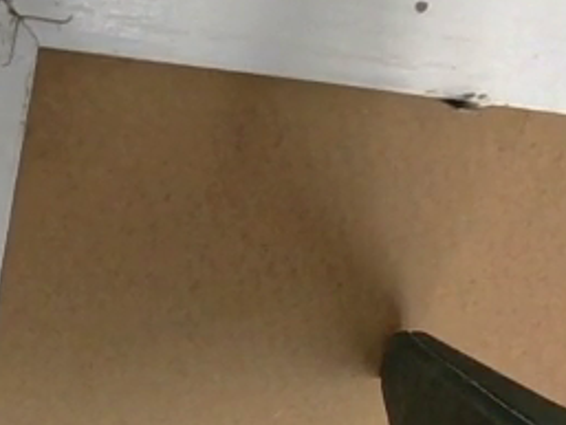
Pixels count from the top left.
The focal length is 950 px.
Which is further off, the spot at pixel (227, 157) or the spot at pixel (485, 401)? Answer in JSON.
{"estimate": "spot at pixel (227, 157)"}
The spot at pixel (144, 227): less than 20 centimetres from camera? Answer in JSON.
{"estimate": true}
Q: distance between the spot at pixel (448, 155) and the spot at pixel (307, 82), in centimetres? Answer in JSON.
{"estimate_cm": 2.7}
